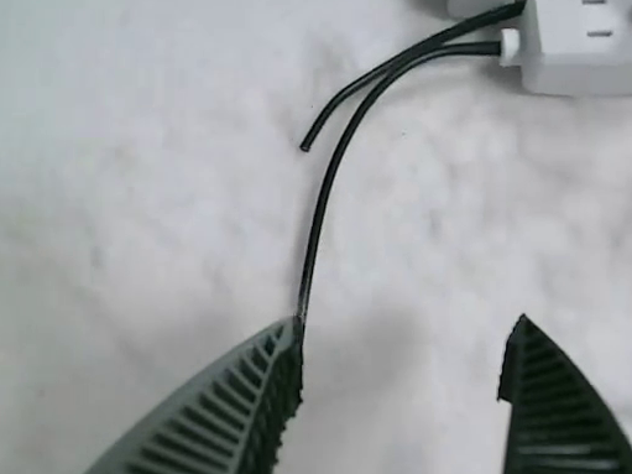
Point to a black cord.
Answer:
(327, 177)

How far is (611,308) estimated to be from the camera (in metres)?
0.141

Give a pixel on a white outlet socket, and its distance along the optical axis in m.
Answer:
(593, 48), 0.144 m

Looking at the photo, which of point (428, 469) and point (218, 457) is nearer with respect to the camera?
point (218, 457)

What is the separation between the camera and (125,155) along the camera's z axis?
167 mm

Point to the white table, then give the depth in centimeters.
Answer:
[87, 116], 17.2 centimeters

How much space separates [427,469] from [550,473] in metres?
0.059

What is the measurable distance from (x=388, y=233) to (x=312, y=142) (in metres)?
0.034

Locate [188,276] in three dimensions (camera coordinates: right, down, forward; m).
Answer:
(-0.035, 0.011, 0.155)

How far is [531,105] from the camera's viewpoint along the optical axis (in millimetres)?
156

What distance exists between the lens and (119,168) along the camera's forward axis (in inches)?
6.54

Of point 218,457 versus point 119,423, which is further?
point 119,423

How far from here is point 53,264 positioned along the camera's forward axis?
16.1 cm

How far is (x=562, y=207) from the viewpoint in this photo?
14.8 centimetres

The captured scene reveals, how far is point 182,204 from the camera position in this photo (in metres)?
0.161

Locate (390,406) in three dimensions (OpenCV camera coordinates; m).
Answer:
(0.018, 0.042, 0.141)

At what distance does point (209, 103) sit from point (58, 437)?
100mm

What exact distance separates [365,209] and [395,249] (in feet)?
0.045

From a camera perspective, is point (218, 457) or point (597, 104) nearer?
point (218, 457)

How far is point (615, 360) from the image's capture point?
0.138 m
